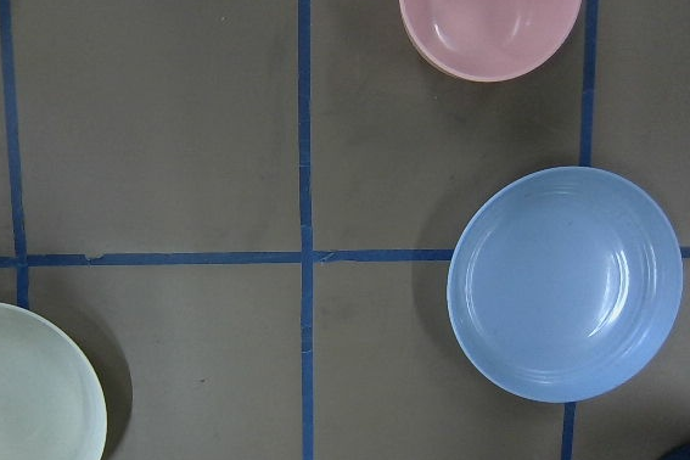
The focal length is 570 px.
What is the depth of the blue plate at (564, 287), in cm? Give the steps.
True size ~ 19.9 cm
Edge pixels: (479, 370), (651, 199)
Size in pixels = sqrt((651 - 479)**2 + (370 - 199)**2) = 243 px
Distance from the camera = focal length * true size / size in pixels = 570 * 19.9 / 243 = 46.7 cm
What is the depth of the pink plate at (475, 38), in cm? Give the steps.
True size ~ 11.6 cm
Edge pixels: (410, 38), (565, 38)
Size in pixels = 565 - 410 = 155 px
Distance from the camera = focal length * true size / size in pixels = 570 * 11.6 / 155 = 42.7 cm
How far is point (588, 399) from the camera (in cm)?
51.5
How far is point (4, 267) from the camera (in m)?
0.490
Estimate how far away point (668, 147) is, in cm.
48.3
